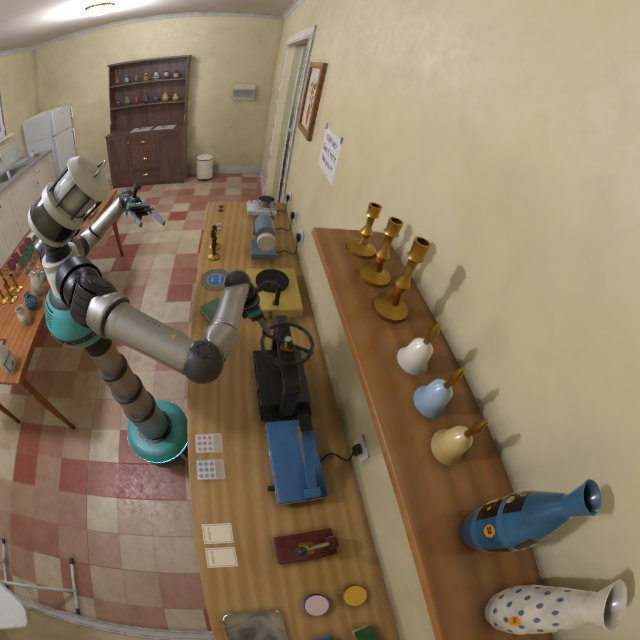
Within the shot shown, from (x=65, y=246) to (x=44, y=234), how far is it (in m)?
0.09

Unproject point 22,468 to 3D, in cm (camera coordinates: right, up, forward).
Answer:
(-204.3, -102.0, 111.5)

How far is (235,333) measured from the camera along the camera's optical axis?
0.61 meters

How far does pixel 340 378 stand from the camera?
114.2cm

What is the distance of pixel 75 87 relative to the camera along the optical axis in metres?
2.32

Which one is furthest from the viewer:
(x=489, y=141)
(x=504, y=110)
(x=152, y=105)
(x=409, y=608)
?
(x=152, y=105)

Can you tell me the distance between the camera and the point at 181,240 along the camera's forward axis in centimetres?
292.5

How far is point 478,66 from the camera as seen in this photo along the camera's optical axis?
1.135ft

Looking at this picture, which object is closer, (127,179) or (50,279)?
(50,279)

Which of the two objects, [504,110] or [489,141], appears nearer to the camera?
[504,110]

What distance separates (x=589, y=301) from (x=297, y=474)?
935mm

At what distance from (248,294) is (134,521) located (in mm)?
1598

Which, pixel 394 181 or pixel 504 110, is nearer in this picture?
pixel 504 110

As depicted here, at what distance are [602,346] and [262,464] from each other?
1.02 m

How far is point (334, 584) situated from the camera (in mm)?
706

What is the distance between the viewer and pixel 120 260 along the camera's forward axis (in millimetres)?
2559

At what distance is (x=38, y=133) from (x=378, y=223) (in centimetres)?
497.8

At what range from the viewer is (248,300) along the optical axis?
0.84m

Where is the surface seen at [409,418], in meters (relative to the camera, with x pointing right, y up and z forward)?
(0.134, -0.148, 0.416)

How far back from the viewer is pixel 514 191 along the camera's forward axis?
0.35m

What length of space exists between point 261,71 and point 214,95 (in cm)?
75.6

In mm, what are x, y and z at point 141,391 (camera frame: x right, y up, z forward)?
(-704, -282, 1007)

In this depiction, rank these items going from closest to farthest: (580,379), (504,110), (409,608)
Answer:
(580,379)
(504,110)
(409,608)
